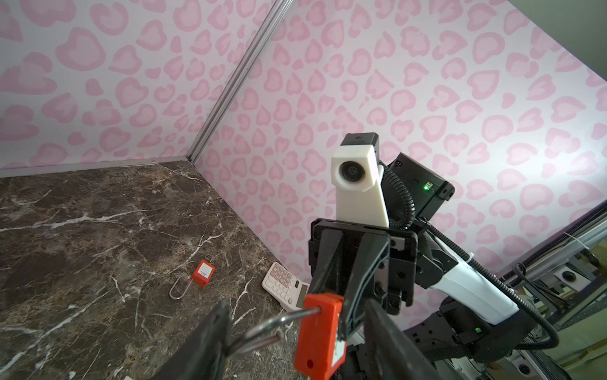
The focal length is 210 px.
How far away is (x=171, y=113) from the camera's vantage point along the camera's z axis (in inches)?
25.18

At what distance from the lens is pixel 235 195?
852 millimetres

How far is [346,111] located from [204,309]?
639 mm

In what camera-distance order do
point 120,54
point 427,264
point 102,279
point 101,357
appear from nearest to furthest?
1. point 427,264
2. point 101,357
3. point 102,279
4. point 120,54

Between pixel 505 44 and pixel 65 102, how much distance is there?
102.4 centimetres

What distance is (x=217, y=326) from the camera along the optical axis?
0.07 meters

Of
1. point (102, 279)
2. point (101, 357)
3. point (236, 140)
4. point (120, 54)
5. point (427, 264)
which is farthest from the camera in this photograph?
point (236, 140)

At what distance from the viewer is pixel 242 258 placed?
25.34 inches

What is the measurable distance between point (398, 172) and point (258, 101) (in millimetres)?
624

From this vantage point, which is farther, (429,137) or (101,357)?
(429,137)

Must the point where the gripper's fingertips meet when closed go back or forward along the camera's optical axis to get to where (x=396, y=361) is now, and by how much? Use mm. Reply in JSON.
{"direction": "back", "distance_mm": 34}

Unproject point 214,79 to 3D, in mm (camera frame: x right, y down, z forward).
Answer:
(-257, -328, 677)

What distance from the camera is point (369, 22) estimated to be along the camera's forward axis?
2.031ft

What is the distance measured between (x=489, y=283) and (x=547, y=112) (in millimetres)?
536

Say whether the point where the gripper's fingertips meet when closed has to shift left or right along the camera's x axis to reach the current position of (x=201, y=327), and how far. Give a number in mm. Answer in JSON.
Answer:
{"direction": "left", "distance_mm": 30}

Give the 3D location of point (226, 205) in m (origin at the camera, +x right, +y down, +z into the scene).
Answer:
(-0.248, 0.053, 0.767)

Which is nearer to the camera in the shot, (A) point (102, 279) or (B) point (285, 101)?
(A) point (102, 279)

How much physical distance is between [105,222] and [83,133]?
0.20m

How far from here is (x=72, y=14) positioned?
346 millimetres

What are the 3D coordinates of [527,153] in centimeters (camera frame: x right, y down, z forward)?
(62.7, -9.1, 57.1)

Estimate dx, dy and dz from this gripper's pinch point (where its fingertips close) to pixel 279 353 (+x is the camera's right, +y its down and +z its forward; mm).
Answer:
(-37, 319, 419)

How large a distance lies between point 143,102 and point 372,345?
0.68 meters

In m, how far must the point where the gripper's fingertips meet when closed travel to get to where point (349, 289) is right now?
0.07

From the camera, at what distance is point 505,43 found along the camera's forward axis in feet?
1.80

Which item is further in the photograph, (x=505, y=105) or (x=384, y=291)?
(x=505, y=105)

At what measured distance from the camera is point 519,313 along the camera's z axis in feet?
1.02

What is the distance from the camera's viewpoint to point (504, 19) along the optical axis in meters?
0.54
